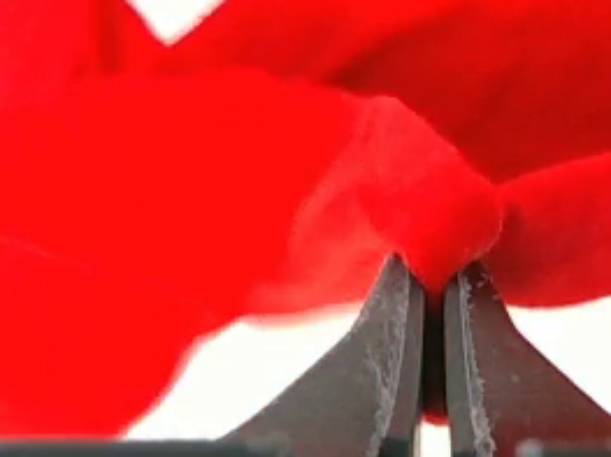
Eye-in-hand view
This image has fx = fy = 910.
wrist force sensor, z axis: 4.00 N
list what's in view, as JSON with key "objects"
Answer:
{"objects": ["red cloth", "gripper fingers", "white surface"]}
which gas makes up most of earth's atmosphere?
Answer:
Nitrogen makes up most of Earth's atmosphere.
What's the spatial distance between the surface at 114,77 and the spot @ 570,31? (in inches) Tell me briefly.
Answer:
Straight line: 11.6 inches.
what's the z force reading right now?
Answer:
The wrist z force reads 4.00 N.
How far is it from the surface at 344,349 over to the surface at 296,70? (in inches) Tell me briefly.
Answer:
Somewhere around 14.4 inches.
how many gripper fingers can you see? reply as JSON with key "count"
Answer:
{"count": 2}
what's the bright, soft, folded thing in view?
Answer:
It's a piece of red cloth.
